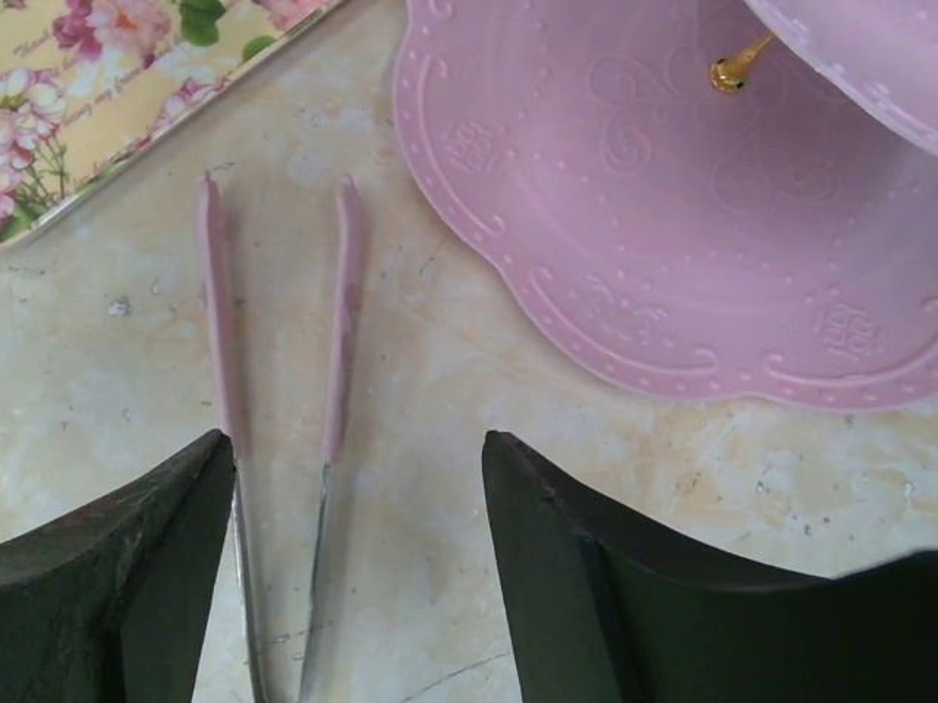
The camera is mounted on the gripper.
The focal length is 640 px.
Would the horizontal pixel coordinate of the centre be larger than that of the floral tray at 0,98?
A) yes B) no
A
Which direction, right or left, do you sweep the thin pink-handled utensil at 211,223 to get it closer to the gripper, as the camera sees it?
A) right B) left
A
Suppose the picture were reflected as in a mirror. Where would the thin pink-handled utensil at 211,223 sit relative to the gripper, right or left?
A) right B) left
A
